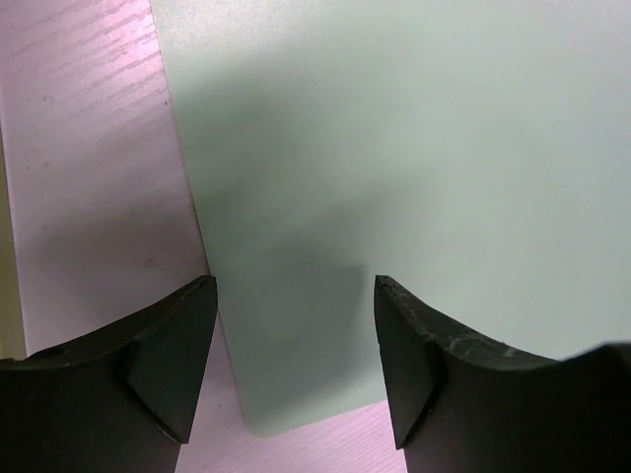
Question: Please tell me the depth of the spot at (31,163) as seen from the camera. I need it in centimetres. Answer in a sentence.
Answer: Measured from the camera, the spot at (31,163) is 12.0 centimetres away.

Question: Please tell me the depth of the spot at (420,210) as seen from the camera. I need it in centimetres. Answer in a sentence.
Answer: Measured from the camera, the spot at (420,210) is 16.5 centimetres away.

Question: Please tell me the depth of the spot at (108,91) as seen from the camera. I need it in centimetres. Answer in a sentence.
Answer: Measured from the camera, the spot at (108,91) is 12.0 centimetres away.

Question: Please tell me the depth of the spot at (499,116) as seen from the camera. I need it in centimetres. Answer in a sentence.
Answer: Measured from the camera, the spot at (499,116) is 16.0 centimetres away.

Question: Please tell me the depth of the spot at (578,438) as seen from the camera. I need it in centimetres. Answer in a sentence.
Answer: Measured from the camera, the spot at (578,438) is 4.1 centimetres away.

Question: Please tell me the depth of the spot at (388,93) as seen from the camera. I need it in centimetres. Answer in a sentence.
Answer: Measured from the camera, the spot at (388,93) is 14.4 centimetres away.

